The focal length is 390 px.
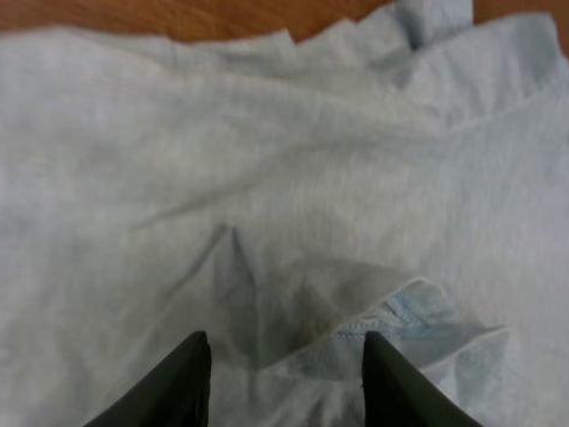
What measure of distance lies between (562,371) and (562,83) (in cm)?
15.0

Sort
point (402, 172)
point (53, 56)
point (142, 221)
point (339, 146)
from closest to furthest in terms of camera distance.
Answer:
point (53, 56) < point (142, 221) < point (339, 146) < point (402, 172)

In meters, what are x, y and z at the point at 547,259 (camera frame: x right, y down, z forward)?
(0.144, 0.025, 0.207)

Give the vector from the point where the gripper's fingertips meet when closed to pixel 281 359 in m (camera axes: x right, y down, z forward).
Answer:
(-0.001, 0.013, 0.028)

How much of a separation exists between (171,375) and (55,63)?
2.88 inches

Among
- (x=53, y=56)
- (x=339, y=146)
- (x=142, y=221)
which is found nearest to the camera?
(x=53, y=56)

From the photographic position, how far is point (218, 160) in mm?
108

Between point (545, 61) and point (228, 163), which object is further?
point (545, 61)

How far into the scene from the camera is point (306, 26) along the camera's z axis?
0.15 m

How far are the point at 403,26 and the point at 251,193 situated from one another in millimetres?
104

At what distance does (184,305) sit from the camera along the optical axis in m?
0.11

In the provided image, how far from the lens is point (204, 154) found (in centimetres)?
10.6

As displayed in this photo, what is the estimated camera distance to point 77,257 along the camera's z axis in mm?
100

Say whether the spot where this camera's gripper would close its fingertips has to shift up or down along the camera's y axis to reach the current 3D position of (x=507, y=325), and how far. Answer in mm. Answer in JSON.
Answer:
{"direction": "down", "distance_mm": 20}

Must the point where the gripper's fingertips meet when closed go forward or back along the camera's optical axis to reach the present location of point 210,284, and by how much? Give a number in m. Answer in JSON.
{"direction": "forward", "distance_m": 0.021}

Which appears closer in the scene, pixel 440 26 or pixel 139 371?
pixel 139 371

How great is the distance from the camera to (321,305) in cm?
13.1

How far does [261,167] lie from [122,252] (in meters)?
0.04

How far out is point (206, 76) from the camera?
0.10 m

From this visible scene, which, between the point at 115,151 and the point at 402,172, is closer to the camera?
the point at 115,151

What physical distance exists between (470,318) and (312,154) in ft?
0.36

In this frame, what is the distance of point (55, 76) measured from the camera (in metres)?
0.09

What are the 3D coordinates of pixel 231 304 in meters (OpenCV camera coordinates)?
(-0.016, 0.028, 0.119)

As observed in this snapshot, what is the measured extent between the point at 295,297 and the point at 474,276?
9.6 cm

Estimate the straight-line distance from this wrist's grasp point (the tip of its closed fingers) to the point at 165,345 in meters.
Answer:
0.04

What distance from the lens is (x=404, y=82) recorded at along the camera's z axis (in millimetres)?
151

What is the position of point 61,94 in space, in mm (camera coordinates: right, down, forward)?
(-52, -28, 89)
